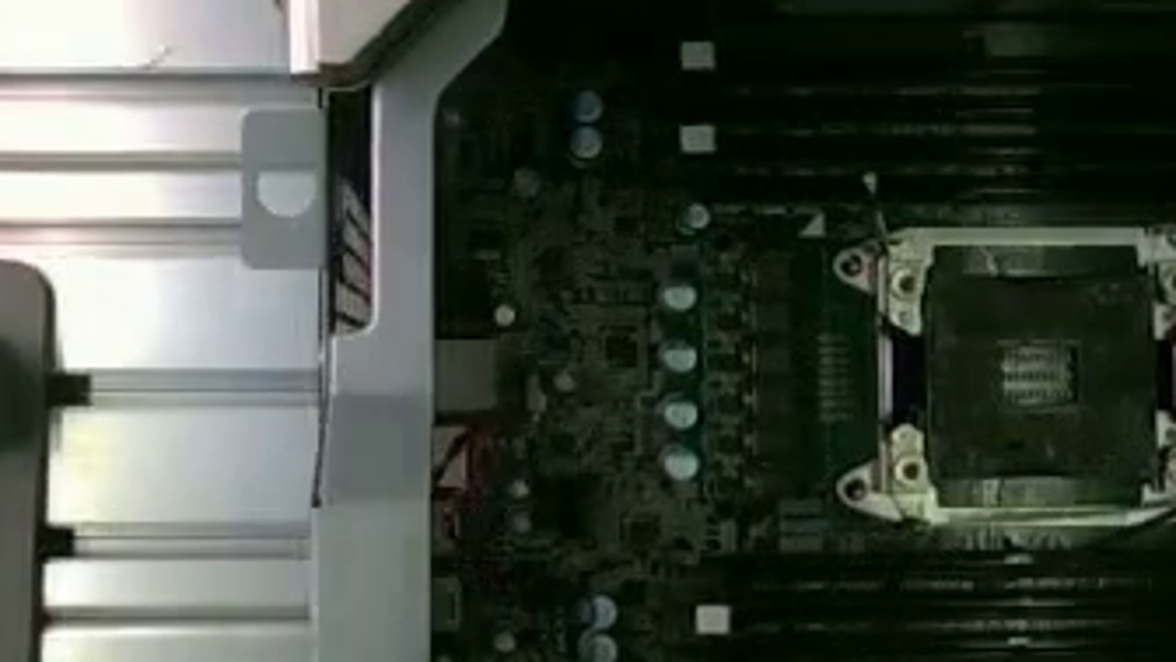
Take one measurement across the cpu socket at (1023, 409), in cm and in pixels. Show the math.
Real span ≈ 7.4 cm
Edges: (1023, 229), (1023, 523)
Span in the image = 523 - 229 = 294 px
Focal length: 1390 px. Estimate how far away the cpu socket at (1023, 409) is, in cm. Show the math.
Depth = focal length × real span / span in the image = 1390 × 7.4 / 294 = 35.0 cm
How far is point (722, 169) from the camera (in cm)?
34.9
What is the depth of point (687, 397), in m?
0.35
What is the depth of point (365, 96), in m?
0.21
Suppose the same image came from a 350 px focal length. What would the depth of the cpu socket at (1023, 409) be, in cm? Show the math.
Depth = focal length × real span / span in the image = 350 × 7.4 / 294 = 8.8 cm
